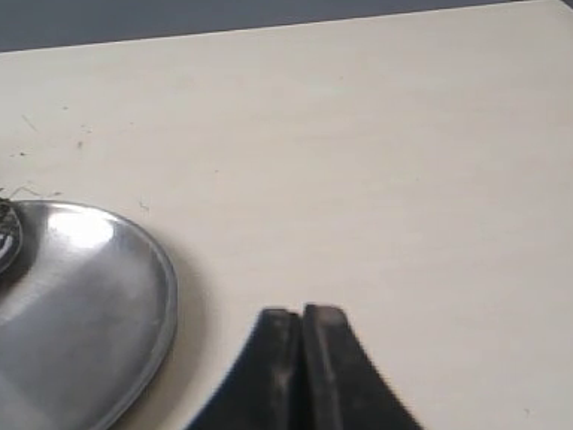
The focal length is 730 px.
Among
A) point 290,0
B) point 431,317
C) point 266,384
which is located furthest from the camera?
point 290,0

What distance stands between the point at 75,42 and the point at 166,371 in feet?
2.410

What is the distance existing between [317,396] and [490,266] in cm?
33.4

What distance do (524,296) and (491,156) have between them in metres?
0.135

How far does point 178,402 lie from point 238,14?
75.0 cm

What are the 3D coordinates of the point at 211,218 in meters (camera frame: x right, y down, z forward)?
(-0.046, 0.002, 0.453)

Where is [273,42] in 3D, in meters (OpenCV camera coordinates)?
(-0.011, -0.155, 0.653)

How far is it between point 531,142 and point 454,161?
6.1cm

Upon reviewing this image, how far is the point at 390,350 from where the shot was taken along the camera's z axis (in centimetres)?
36.3

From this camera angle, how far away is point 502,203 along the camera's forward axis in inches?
17.74

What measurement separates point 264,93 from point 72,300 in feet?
0.820

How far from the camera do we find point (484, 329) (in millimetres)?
371

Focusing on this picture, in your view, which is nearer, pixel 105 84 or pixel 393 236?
pixel 393 236

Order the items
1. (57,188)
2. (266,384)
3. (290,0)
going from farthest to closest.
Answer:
(290,0) > (57,188) > (266,384)

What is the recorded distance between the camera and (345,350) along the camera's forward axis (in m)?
0.101

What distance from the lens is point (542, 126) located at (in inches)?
20.43

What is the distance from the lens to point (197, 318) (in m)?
0.387

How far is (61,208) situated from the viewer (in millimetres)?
436

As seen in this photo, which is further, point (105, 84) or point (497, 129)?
point (105, 84)

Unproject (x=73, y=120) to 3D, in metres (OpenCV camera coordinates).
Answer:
(-0.160, -0.072, 0.555)

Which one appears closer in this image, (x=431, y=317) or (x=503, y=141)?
(x=431, y=317)

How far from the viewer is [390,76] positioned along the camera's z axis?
592 millimetres

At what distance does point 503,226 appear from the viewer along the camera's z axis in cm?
43.3
